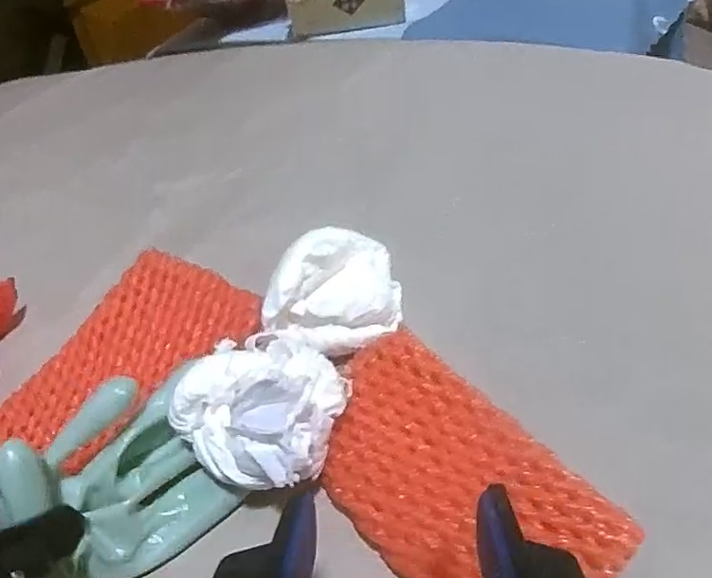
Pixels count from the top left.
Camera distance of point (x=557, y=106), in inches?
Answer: I'd say 15.1 in.
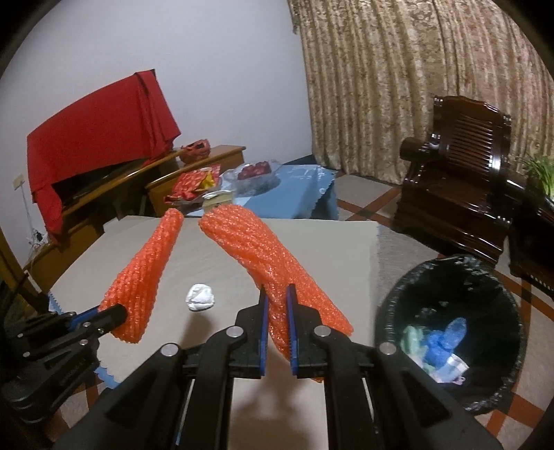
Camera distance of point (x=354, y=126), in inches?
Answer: I'd say 78.5 in.
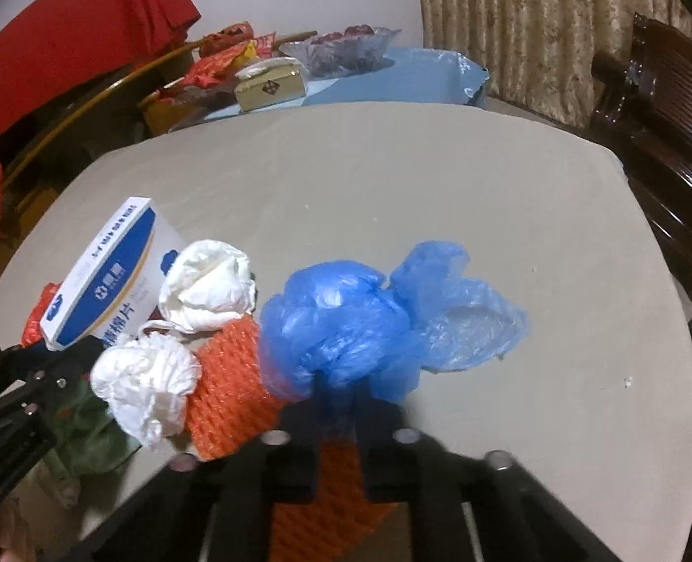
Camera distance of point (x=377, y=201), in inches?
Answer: I'd say 9.0 in.
